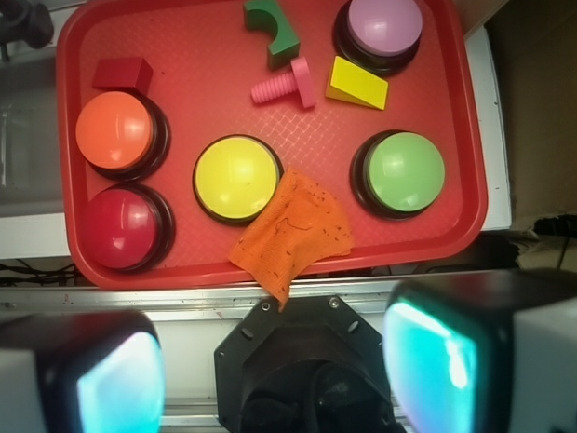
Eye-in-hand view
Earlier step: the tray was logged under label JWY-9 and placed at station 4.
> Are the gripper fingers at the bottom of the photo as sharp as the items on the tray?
No, the gripper fingers are blurry while the items on the tray are fairly clear.
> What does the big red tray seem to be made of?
Plastic
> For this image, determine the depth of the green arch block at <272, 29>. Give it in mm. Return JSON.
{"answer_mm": 300}
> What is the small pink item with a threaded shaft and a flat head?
A toy bolt
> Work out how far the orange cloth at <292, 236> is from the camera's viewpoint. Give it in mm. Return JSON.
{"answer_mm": 266}
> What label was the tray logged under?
JWY-9
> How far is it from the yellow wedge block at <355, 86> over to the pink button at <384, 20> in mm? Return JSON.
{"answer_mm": 64}
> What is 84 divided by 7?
12
